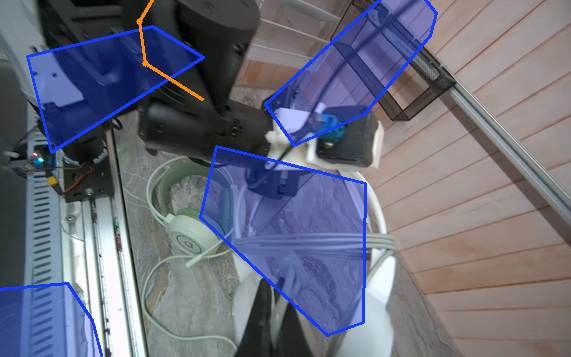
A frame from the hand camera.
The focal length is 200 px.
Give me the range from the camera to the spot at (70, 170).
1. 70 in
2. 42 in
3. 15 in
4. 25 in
3.
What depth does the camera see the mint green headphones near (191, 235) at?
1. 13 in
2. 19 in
1.
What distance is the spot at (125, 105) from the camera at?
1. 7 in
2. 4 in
1.
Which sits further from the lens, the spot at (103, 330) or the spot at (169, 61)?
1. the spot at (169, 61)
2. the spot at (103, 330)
2.
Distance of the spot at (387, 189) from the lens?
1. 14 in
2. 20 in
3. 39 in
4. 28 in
4.
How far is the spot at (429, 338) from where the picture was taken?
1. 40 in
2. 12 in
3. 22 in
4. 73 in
3.
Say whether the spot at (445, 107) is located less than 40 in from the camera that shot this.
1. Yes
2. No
1.
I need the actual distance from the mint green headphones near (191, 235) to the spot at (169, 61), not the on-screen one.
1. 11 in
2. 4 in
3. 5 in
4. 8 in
1.
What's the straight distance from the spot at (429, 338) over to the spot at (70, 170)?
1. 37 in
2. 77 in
1.
